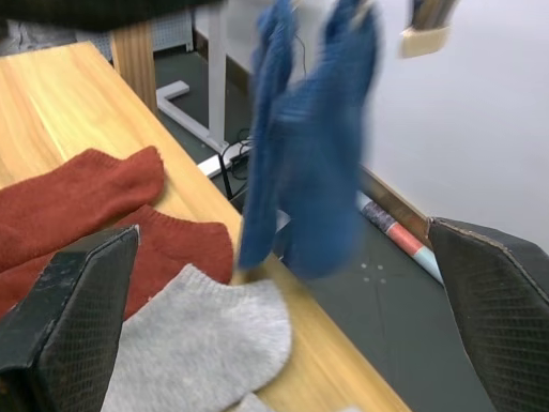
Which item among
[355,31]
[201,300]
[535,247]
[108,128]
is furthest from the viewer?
[108,128]

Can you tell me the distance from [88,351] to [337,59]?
177 mm

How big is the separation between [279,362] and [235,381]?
1.11 inches

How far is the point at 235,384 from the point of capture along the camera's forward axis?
0.805 feet

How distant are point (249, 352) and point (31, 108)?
34.7 cm

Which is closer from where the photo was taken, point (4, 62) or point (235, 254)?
point (235, 254)

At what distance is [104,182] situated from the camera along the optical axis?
1.124 feet

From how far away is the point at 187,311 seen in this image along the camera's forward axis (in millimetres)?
267

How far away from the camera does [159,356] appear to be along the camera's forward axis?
24.7 cm

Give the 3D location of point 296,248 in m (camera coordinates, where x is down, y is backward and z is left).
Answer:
(0.028, -0.275, -0.014)

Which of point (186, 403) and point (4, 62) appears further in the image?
point (4, 62)

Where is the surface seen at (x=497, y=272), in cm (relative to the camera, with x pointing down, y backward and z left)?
(1.2, -8.0, -4.1)

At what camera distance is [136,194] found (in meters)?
0.336

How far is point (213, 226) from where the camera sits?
32.5 cm

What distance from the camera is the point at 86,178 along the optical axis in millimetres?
345

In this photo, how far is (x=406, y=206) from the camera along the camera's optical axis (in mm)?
1191

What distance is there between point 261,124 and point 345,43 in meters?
0.059

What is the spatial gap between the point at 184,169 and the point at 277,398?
21.1 centimetres

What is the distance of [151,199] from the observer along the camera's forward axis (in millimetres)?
338

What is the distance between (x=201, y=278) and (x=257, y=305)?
0.136 feet

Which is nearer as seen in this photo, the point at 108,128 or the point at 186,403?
the point at 186,403

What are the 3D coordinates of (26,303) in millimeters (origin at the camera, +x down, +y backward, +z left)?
(16, -65, 40)

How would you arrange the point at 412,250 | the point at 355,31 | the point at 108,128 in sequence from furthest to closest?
the point at 412,250, the point at 108,128, the point at 355,31
